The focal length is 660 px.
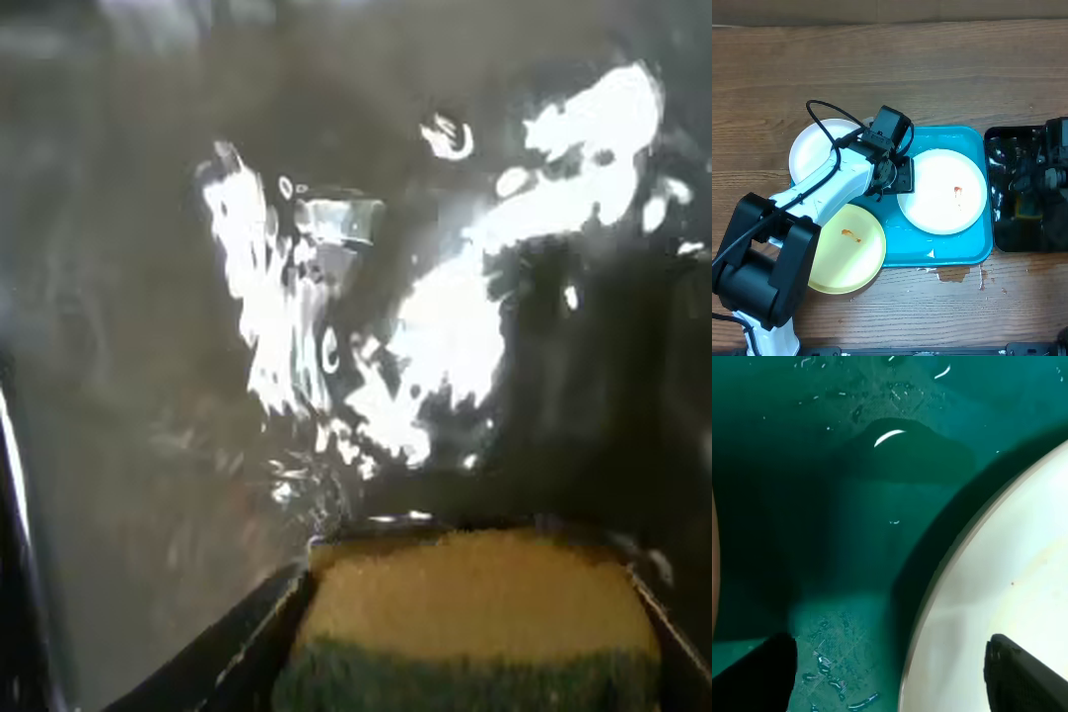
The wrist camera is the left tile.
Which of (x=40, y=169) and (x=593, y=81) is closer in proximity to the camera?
(x=593, y=81)

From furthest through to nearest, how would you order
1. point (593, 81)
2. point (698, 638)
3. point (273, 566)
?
1. point (273, 566)
2. point (593, 81)
3. point (698, 638)

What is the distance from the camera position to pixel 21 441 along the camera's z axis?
118mm

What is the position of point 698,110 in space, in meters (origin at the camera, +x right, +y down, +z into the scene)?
(0.045, -0.033, 0.081)

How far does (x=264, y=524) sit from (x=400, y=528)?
2.2cm

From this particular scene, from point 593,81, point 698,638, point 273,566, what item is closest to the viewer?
point 698,638

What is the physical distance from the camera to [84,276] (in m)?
0.112

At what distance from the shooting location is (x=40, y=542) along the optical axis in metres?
0.119

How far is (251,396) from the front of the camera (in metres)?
0.105

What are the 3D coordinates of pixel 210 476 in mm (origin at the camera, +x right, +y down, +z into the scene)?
(-22, 19, 108)

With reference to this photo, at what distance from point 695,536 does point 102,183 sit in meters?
0.103

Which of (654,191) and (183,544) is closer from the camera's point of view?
(654,191)

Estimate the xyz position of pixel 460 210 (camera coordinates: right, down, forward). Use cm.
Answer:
(1.5, -2.1, 9.2)

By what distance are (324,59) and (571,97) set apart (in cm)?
3.6

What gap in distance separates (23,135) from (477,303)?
77mm

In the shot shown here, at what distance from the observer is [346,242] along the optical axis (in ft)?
0.321

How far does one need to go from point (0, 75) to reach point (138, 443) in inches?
2.42

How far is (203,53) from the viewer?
102 millimetres

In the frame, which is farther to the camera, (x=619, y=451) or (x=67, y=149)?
(x=67, y=149)

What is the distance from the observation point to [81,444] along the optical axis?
115 mm

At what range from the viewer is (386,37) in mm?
94

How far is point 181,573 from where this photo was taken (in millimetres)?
112

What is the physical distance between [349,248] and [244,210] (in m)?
0.017
